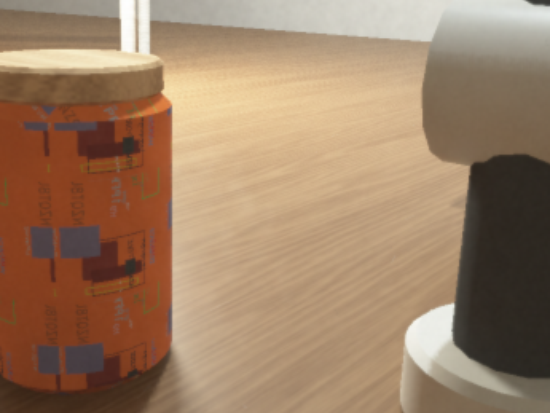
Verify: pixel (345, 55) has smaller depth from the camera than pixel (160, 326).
nope
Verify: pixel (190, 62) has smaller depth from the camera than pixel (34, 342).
nope
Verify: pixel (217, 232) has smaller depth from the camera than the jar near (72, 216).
nope
